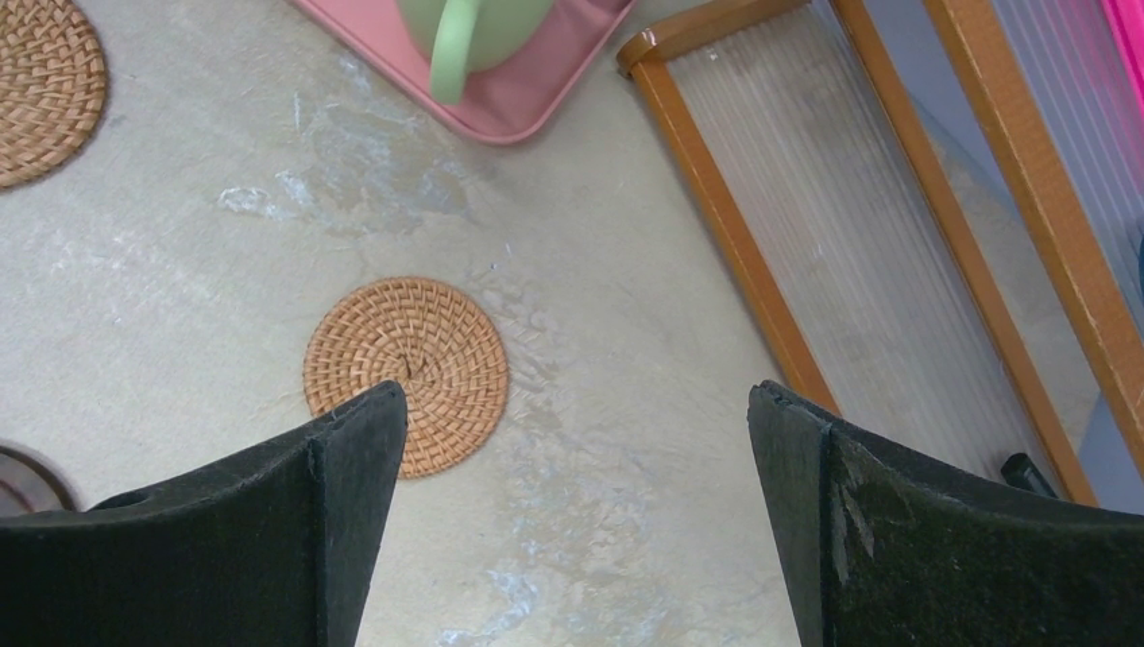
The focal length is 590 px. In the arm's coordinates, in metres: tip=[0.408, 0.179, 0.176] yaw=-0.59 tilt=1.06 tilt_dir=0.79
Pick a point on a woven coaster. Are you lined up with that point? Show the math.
Woven coaster: at (406, 330)
Where the gripper would land if it went straight down: (481, 403)
Gap right in the image ≈ -0.038 m
Gap up in the image ≈ 0.036 m
Image right, in the arm's axes = (cos(yaw), sin(yaw)) = (cos(-0.59), sin(-0.59)) = (0.831, -0.556)
Image up, in the arm's axes = (-sin(yaw), cos(yaw)) = (0.556, 0.831)
Move = gap right × image right + gap up × image up = -0.038 × (0.831, -0.556) + 0.036 × (0.556, 0.831) = (-0.012, 0.051) m
New position = tip + move = (0.408, 0.179) + (-0.012, 0.051) = (0.396, 0.230) m
Length of the move = √((-0.012)² + 0.051²) = 0.052 m
Lined up (within 0.02 m)? 0.052 ≥ 0.02, so no
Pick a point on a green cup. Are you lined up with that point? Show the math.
Green cup: at (466, 33)
Where the gripper would land if it went straight down: (481, 403)
Gap right in the image ≈ -0.023 m
Gap up in the image ≈ 0.141 m
Image right, in the arm's axes = (cos(yaw), sin(yaw)) = (cos(-0.59), sin(-0.59)) = (0.831, -0.556)
Image up, in the arm's axes = (-sin(yaw), cos(yaw)) = (0.556, 0.831)
Move = gap right × image right + gap up × image up = -0.023 × (0.831, -0.556) + 0.141 × (0.556, 0.831) = (0.059, 0.130) m
New position = tip + move = (0.408, 0.179) + (0.059, 0.130) = (0.467, 0.309) m
Length of the move = √(0.059² + 0.130²) = 0.143 m
Lined up (within 0.02 m)? 0.143 ≥ 0.02, so no
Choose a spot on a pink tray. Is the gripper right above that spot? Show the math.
Pink tray: at (514, 93)
Where the gripper would land if it went straight down: (481, 403)
Gap right in the image ≈ 0.013 m
Gap up in the image ≈ 0.169 m
Image right, in the arm's axes = (cos(yaw), sin(yaw)) = (cos(-0.59), sin(-0.59)) = (0.831, -0.556)
Image up, in the arm's axes = (-sin(yaw), cos(yaw)) = (0.556, 0.831)
Move = gap right × image right + gap up × image up = 0.013 × (0.831, -0.556) + 0.169 × (0.556, 0.831) = (0.105, 0.133) m
New position = tip + move = (0.408, 0.179) + (0.105, 0.133) = (0.513, 0.312) m
Length of the move = √(0.105² + 0.133²) = 0.169 m
Lined up (within 0.02 m)? 0.169 ≥ 0.02, so no
